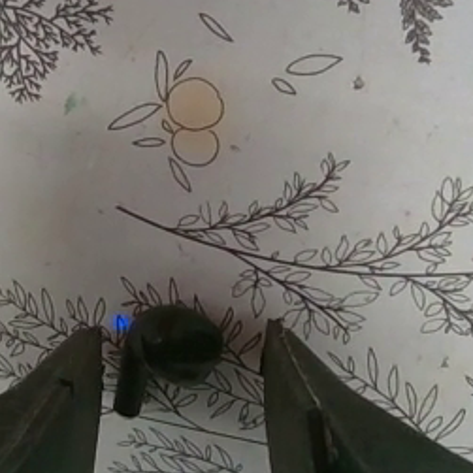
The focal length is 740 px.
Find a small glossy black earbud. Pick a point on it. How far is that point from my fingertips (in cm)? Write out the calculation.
Where the fingertips would meet: pixel (182, 346), depth ≈ 14.9 cm
Small glossy black earbud: pixel (174, 345), depth ≈ 15.0 cm
Ahead = object depth - fingertip depth = 15.0 - 14.9 = 0.1 cm
Right of the fingertips ≈ -0.2 cm
Down from the fingertips ≈ 0.0 cm
Distance = √(ahead² + right² + down²) = √(0.1² + (-0.2)² + 0.0²) = 0.2 cm
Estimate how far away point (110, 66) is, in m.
0.133
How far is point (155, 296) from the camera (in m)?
0.151
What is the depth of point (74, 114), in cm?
13.7
